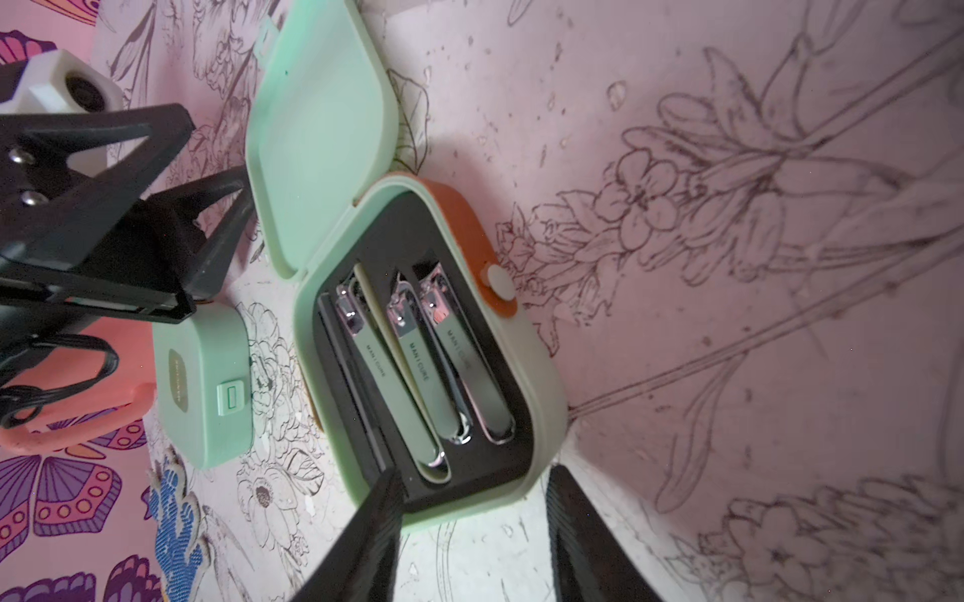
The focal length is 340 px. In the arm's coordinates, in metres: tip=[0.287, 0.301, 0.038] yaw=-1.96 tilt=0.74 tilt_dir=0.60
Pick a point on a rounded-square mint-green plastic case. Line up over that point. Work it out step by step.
Rounded-square mint-green plastic case: at (323, 128)
Going straight down, the gripper lands at: (498, 468)
Offset right in the image ~ -0.104 m
Offset up in the image ~ 0.117 m
Image right, in the arm's axes = (cos(yaw), sin(yaw)) = (cos(-1.96), sin(-1.96)) = (-0.379, -0.925)
Image up, in the arm's axes = (-sin(yaw), cos(yaw)) = (0.925, -0.379)
Move = offset right * image right + offset up * image up = -0.104 * (-0.379, -0.925) + 0.117 * (0.925, -0.379) = (0.148, 0.052) m
New position = tip + move = (0.287, 0.301) + (0.148, 0.052) = (0.435, 0.353) m
Length of the move = sqrt(0.148**2 + 0.052**2) = 0.157 m
Already lined up (within 0.02 m)? 0.157 >= 0.02, so no
